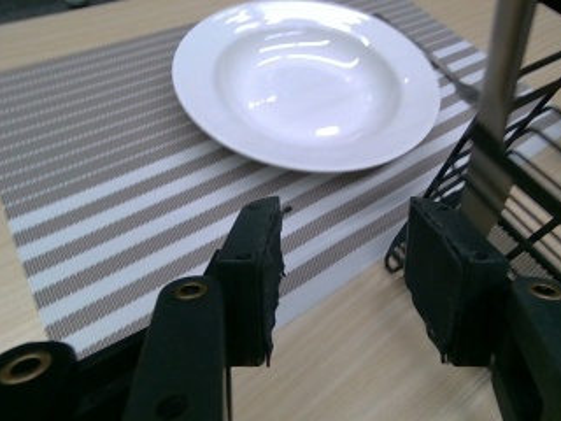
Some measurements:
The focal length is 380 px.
* **deeper object, pixel (330, 28) vs pixel (162, 141):** Pixel (330, 28)
* **depth to the plate at pixel (305, 79):** 334 millimetres
* **farther target (pixel (418, 41), pixel (125, 197)):** Pixel (418, 41)
* **range to pixel (92, 165):** 278 millimetres
* **pixel (330, 28) to the plate at pixel (305, 79) dist:** 60 millimetres
* **range to pixel (362, 132):** 297 millimetres
* **pixel (162, 141) distance from pixel (169, 253):** 96 millimetres
